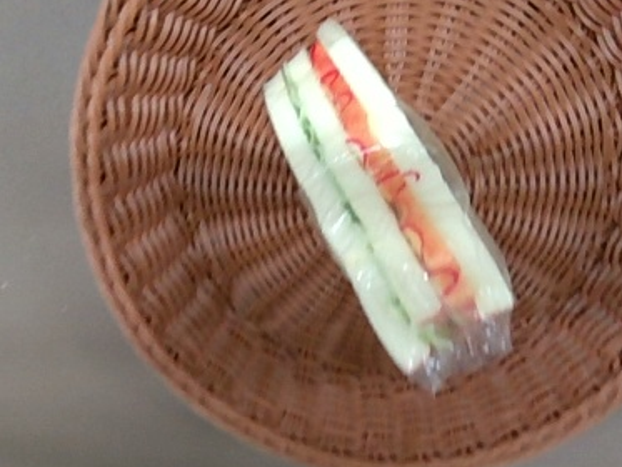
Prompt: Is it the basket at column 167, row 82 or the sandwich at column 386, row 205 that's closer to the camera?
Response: The sandwich

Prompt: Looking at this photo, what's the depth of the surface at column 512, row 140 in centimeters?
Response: ~31.2cm

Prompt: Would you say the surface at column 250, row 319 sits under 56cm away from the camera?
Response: Yes

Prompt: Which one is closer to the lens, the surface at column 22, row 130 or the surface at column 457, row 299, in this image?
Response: The surface at column 457, row 299

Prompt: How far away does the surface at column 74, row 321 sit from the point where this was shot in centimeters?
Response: ~38.1cm

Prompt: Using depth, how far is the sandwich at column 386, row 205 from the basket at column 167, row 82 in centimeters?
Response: ~13.1cm

